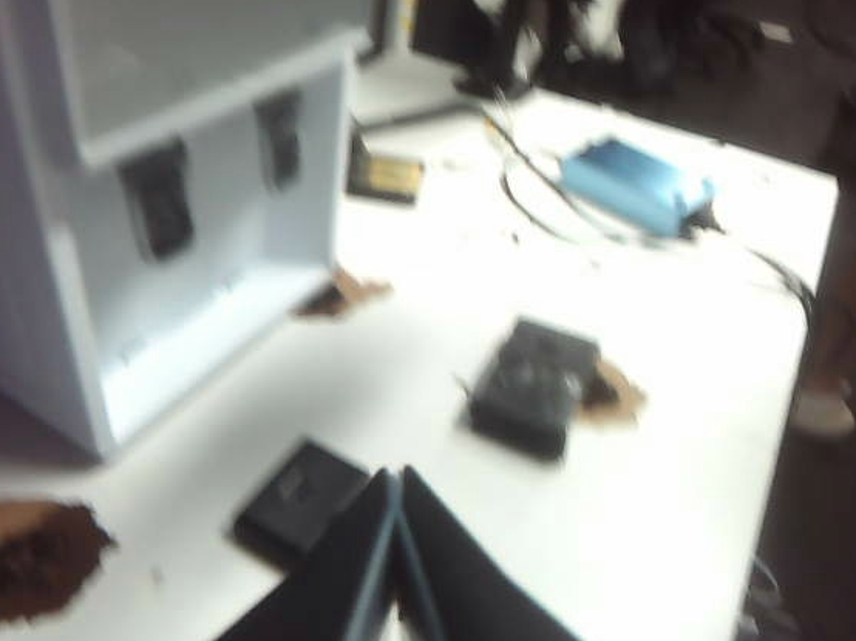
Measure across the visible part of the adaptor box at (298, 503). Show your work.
Physical size ≈ 7.1 cm
Edges: (257, 554), (337, 456)
Apparent size = sqrt((337 - 257)^2 + (554 - 456)^2) = 127 px
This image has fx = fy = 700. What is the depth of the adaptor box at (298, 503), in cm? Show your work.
Depth = focal length * physical size / apparent size = 700 * 7.1 / 127 = 39.1 cm
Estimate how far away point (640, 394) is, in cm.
53.3
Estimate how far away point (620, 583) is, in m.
0.410
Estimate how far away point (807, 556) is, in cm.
127.9
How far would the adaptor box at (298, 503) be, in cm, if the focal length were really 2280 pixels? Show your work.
Depth = focal length * physical size / apparent size = 2280 * 7.1 / 127 = 127.5 cm
